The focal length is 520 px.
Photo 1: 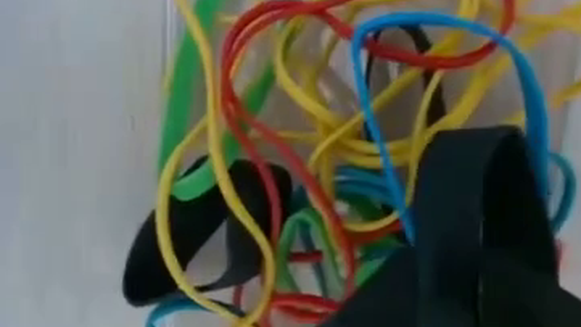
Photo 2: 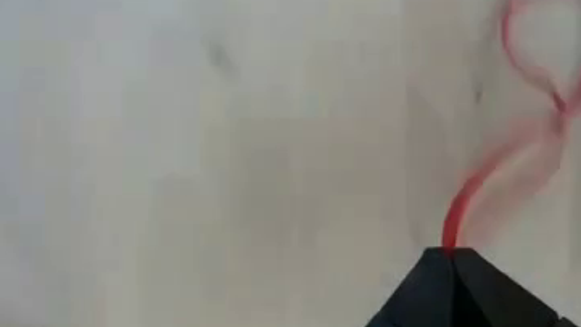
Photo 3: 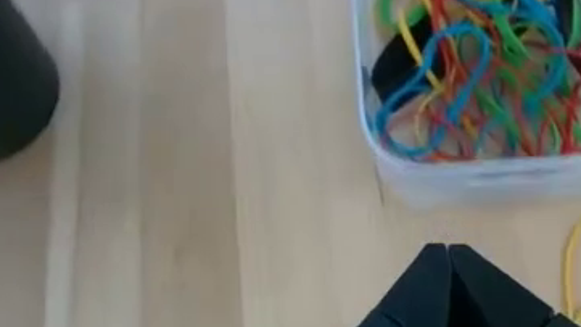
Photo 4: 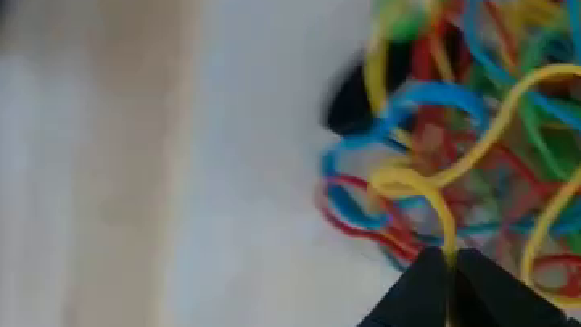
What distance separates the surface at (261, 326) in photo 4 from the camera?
Estimated at 23.1cm.
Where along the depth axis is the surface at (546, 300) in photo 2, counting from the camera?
Maybe 13.4cm.
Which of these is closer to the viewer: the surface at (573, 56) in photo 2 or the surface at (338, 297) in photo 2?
The nearer one is the surface at (573, 56) in photo 2.
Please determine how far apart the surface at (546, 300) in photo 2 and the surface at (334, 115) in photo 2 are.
Around 7.8cm, point to point.
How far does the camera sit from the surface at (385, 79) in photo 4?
15.8cm or so.
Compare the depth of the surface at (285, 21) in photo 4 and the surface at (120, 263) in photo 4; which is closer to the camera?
It looks like the surface at (285, 21) in photo 4 is nearer.
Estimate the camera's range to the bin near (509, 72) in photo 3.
It's 25.2cm away.
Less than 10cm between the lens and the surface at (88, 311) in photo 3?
No.
